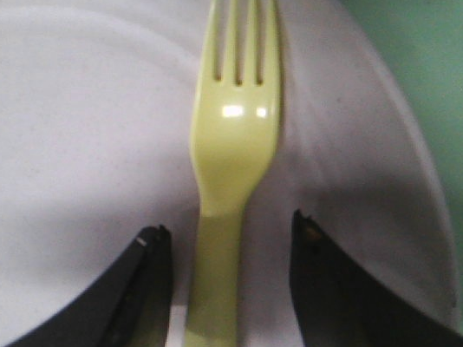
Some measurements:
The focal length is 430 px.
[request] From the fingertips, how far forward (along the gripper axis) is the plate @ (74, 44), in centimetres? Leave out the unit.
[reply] 3.2
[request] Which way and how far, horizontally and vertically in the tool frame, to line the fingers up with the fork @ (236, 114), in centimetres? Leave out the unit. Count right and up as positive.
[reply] (0.1, 3.5)
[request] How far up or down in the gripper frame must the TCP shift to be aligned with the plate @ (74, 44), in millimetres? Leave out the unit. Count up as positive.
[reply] 52
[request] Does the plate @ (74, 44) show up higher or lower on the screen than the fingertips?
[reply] Higher.
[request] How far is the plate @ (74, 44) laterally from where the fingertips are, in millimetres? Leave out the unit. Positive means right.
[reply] -47
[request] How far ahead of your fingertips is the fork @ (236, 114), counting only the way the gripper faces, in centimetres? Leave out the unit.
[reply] 1.7
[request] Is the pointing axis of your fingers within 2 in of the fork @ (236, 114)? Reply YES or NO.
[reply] YES.
